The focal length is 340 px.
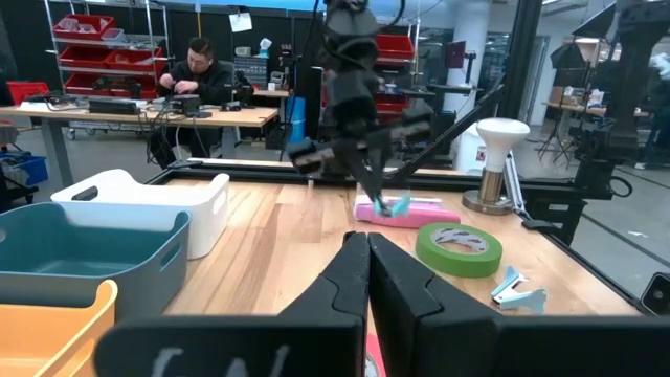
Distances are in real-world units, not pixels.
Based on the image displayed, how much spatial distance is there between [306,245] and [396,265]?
427 millimetres

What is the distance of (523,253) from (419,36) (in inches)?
154.87

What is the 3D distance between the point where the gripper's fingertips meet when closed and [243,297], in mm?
309

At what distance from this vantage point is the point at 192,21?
14.606 feet

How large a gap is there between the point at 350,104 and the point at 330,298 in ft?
1.164

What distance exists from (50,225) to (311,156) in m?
0.323

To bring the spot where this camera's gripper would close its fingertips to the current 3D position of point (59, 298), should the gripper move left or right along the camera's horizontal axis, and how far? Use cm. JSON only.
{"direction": "left", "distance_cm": 23.7}

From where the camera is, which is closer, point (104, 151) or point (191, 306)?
point (191, 306)

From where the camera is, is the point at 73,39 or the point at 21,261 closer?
the point at 21,261

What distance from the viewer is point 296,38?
4.425 meters

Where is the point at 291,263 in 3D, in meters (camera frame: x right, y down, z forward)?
(-0.062, 0.095, 0.452)

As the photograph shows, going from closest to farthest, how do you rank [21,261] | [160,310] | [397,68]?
[160,310] → [21,261] → [397,68]

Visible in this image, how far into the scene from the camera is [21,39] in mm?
3584

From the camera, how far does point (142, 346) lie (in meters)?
0.035

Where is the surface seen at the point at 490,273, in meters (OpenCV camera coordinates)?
(0.203, 0.109, 0.448)

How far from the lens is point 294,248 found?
0.489m

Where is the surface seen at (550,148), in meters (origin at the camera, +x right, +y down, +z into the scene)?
(2.664, -0.549, 4.218)

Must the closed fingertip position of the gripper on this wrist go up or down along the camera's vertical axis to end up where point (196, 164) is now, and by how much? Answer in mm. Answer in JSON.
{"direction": "up", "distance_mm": 83}

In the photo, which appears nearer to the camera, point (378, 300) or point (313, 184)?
point (378, 300)

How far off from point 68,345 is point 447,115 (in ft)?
12.430

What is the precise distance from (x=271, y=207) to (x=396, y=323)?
22.40 inches

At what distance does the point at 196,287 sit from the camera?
0.391 m

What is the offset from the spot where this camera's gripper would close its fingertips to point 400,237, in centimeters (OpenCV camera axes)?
(9.0, 5.4, 43.5)

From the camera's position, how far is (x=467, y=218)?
2.068ft

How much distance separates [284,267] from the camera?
1.444ft

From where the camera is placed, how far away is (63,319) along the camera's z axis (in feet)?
0.873

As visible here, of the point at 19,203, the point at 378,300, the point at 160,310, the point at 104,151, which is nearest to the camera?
the point at 378,300
